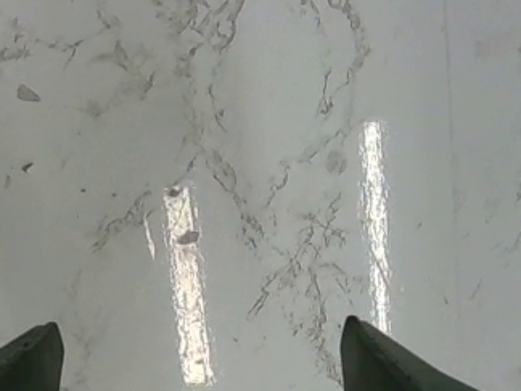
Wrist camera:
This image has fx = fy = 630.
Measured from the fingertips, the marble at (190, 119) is 19.0 cm away.
